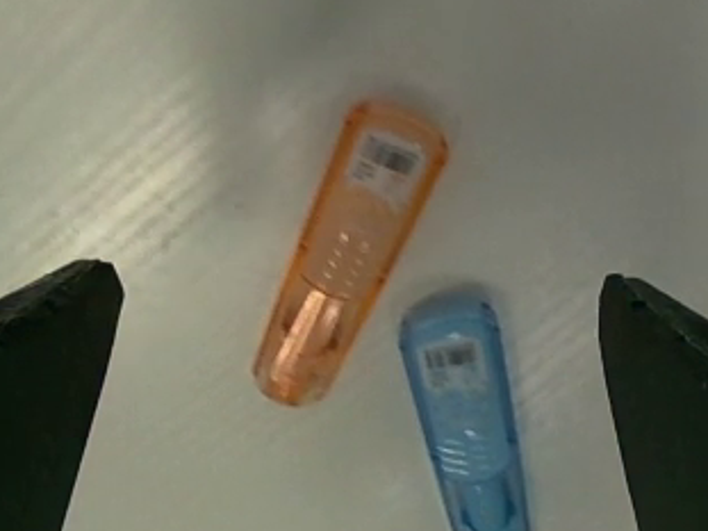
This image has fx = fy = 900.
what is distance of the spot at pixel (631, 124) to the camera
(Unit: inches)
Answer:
The spot at pixel (631, 124) sits about 8.8 in away.
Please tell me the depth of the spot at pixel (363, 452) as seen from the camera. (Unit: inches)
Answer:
10.2 in, roughly.
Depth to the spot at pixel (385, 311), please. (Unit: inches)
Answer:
It's roughly 9.6 in from the lens.
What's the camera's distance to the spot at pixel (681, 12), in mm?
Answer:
About 214 mm.
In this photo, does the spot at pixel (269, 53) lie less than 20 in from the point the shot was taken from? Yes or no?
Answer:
Yes
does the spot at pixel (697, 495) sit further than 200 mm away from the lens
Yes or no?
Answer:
No
